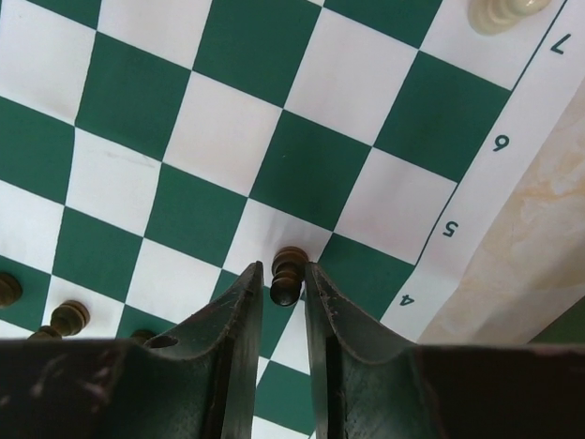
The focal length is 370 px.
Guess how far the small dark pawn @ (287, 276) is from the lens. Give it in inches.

5.5 in

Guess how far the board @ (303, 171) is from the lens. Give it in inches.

5.7 in

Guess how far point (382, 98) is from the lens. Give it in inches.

5.3 in

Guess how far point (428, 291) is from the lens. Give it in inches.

6.2 in

